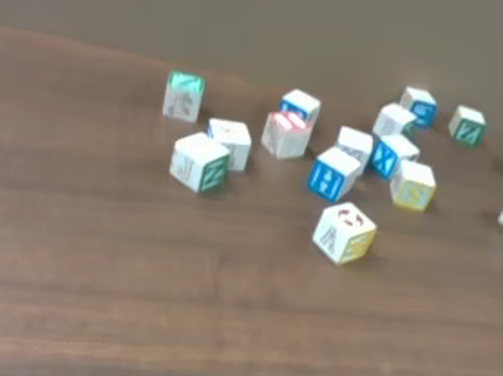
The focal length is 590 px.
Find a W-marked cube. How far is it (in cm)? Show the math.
Pixel: (415, 187)
Opposite edges: (407, 209), (419, 163)
Size in the image = sqrt((419 - 407)^2 + (209 - 163)^2) = 48 px
True size ≈ 4.1 cm
Distance from the camera = focal length * true size / size in the image = 590 * 4.1 / 48 = 50.4 cm
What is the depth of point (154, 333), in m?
0.33
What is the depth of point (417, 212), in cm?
52.3
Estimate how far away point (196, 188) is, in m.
0.44
